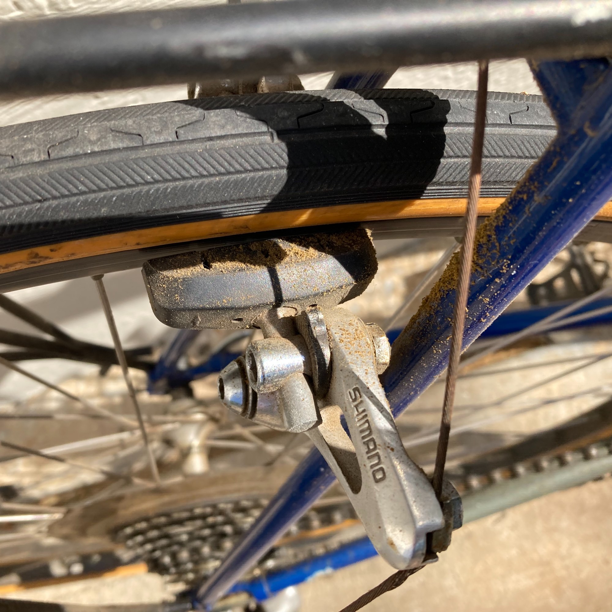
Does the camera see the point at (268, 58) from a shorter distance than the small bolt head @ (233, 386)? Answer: yes
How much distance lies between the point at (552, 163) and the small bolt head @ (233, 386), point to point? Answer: 7.9 cm
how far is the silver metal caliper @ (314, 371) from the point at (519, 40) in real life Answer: 8.1 cm
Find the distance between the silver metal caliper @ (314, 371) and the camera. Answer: 18.7 cm
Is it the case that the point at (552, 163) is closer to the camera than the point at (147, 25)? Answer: no
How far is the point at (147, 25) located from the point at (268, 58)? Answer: 1.7 cm
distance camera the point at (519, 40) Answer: 13.2 cm
